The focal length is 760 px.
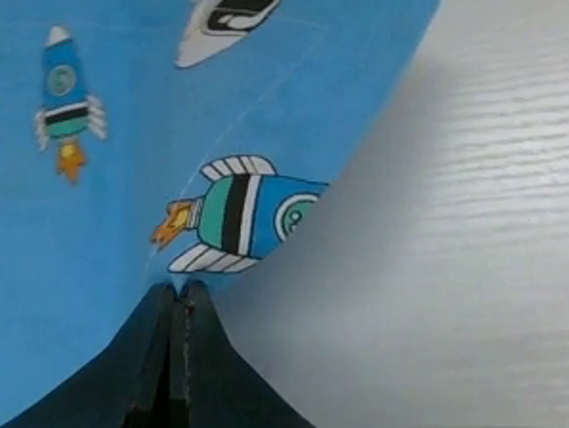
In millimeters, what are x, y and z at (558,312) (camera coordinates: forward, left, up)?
(225, -78, -28)

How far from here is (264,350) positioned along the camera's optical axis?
24.2cm

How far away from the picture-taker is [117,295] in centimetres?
25.4

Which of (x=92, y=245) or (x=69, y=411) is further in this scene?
(x=92, y=245)

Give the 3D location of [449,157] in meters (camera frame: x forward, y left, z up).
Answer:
(0.235, -0.050, 0.017)

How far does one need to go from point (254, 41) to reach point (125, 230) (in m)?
0.095

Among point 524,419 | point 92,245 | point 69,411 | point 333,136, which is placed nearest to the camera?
point 69,411

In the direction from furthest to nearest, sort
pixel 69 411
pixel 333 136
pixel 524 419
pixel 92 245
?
1. pixel 92 245
2. pixel 524 419
3. pixel 333 136
4. pixel 69 411

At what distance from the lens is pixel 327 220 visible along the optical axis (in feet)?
0.791

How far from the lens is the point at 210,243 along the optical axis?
0.167 meters

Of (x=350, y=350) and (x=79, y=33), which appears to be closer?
(x=350, y=350)

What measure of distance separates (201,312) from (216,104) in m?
0.079

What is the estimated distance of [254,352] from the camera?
0.798 ft

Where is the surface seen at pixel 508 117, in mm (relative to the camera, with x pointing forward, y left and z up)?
(232, -66, 29)

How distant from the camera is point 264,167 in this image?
17.6cm

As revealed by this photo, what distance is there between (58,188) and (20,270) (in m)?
0.033

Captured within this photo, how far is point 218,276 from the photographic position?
0.165 m

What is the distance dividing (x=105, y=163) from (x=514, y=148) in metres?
0.133

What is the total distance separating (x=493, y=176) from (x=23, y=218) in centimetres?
16.0

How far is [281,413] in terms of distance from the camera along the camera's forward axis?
85 mm

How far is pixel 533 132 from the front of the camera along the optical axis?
0.230 m

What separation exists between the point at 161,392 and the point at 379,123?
16.3 cm

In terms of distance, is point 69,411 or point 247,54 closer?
point 69,411
